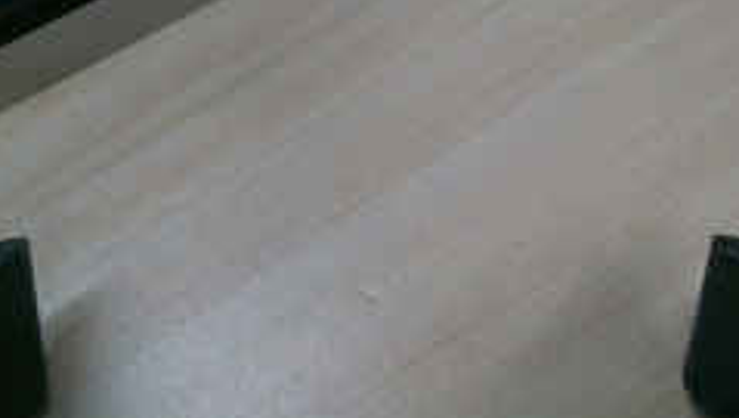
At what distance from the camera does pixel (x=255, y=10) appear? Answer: Pixel (x=255, y=10) appears at a camera distance of 0.141 m.
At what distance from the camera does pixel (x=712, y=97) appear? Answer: Pixel (x=712, y=97) appears at a camera distance of 0.140 m.
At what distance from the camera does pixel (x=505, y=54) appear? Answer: Pixel (x=505, y=54) appears at a camera distance of 0.142 m.
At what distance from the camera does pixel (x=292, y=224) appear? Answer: Pixel (x=292, y=224) appears at a camera distance of 0.118 m.
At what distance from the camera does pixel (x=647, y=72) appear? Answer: Pixel (x=647, y=72) appears at a camera distance of 0.142 m.
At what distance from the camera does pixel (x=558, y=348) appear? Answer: Pixel (x=558, y=348) appears at a camera distance of 0.112 m.
